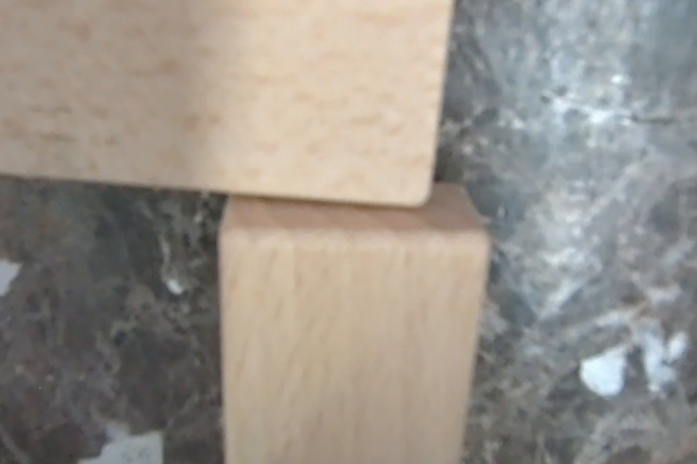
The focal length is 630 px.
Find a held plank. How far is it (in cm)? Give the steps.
Position in the image: (353, 361)
Opposite edges: (224, 456), (460, 456)
Span in pixels = 460 - 224 = 236 px
Physical span ≈ 2.9 cm
Depth = focal length × physical span / span in pixels = 630 × 2.9 / 236 = 7.7 cm
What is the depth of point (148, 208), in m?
0.087
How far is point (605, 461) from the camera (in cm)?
9.8
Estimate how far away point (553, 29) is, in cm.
7.7
